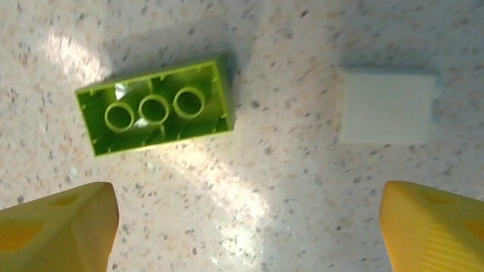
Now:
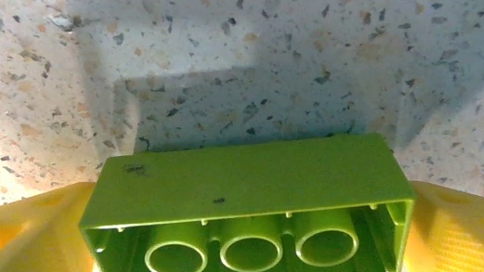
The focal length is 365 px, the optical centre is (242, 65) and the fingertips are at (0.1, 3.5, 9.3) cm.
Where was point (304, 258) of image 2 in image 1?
[178, 111]
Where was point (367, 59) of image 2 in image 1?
[209, 19]
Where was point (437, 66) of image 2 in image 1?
[242, 19]
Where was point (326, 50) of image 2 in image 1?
[188, 16]
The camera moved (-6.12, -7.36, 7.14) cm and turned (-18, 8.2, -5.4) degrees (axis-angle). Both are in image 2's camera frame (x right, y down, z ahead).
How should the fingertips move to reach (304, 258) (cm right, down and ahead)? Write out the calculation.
Same point in image 1: (178, 111)
Lens distortion: small
With the camera's turn undone = (178, 111) rotated by (18, -8.2, 5.4) degrees = (122, -14)
Parallax in y = -14 - 258 = -272 px
Pixels from centre = -14 - 65 = -79 px
Depth = (focal length × move down - pixels from centre × move ahead) / parallax = (365 × (-7.36) - (-79) × 7.14) / (-272) = (-2686.4 - (-564.06)) / (-272) = -2122.34 / (-272) = 7.8 cm
Right of the camera = (x - centre x) × depth / focal length = (304 - 242) × 7.8 / 365 = 1.3 cm
Down from the camera = (y - centre y) × depth / focal length = (258 - 65) × 7.8 / 365 = 4.1 cm
Offset = (right, down, depth) - fingertips = (1.3, 4.1, 7.8) - (0.1, 3.5, 9.3) = (1.2, 0.6, -1.5) cm
Would the fingertips close on that exact spot? yes
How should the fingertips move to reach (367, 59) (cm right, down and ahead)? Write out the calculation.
Same point in image 1: (209, 19)
Lens distortion: small
With the camera's turn undone = (209, 19) rotated by (18, -8.2, 5.4) degrees = (160, -116)
Parallax in x = 160 - 367 = -207 px
Pixels from centre = 160 - 242 = -82 px
Depth = (focal length × move right - pixels from centre × move ahead) / parallax = (365 × (-6.12) - (-82) × 7.14) / (-207) = (-2233.8 - (-585.48)) / (-207) = -1648.32 / (-207) = 8.0 cm
Right of the camera = (x - centre x) × depth / focal length = (367 - 242) × 8.0 / 365 = 2.7 cm
Down from the camera = (y - centre y) × depth / focal length = (59 - 65) × 8.0 / 365 = -0.1 cm
Offset = (right, down, depth) - fingertips = (2.7, -0.1, 8.0) - (0.1, 3.5, 9.3) = (2.6, -3.6, -1.3) cm
Would the fingertips close on that exact spot? no
